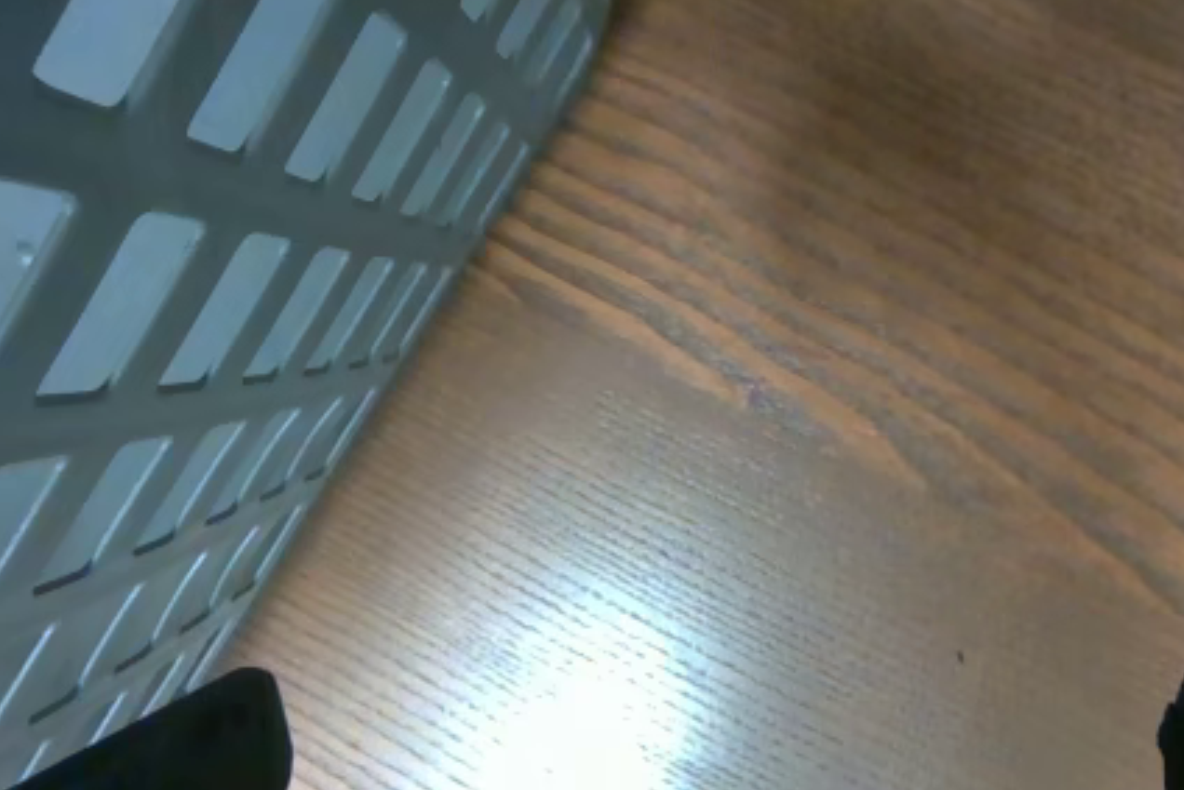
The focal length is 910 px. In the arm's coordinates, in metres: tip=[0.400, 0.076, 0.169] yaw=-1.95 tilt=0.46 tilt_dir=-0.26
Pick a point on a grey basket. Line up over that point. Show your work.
Grey basket: pixel (191, 107)
Spot straight below the gripper: (747, 514)
Error right in the image: about -0.060 m
Error up in the image: about 0.067 m
Image right, in the arm's axes = (cos(yaw), sin(yaw)) = (cos(-1.95), sin(-1.95)) = (-0.370, -0.929)
Image up, in the arm's axes = (-sin(yaw), cos(yaw)) = (0.929, -0.370)
Move = error right * image right + error up * image up = -0.060 * (-0.370, -0.929) + 0.067 * (0.929, -0.370) = (0.084, 0.031) m
New position = tip + move = (0.400, 0.076) + (0.084, 0.031) = (0.484, 0.107) m
Distance to move = sqrt(0.084^2 + 0.031^2) = 0.090 m
Lined up before the move (within 0.02 m)? 0.090 >= 0.02, so no
